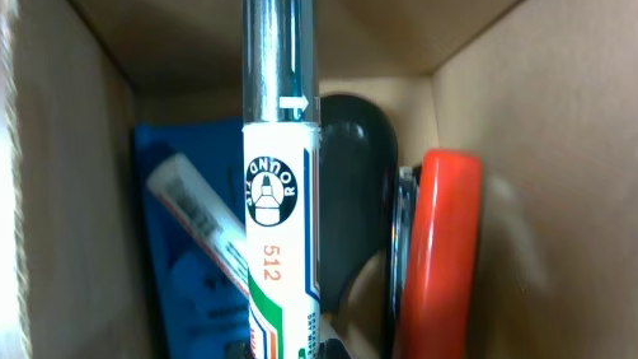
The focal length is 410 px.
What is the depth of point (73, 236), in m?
0.094
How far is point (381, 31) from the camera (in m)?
0.140
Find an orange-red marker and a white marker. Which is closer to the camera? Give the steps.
Orange-red marker: at (437, 274), depth: about 14.7 cm
White marker: at (278, 260), depth: about 7.5 cm
Compare the depths: 7.5 < 14.7
Closer: white marker
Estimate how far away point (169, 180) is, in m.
0.135
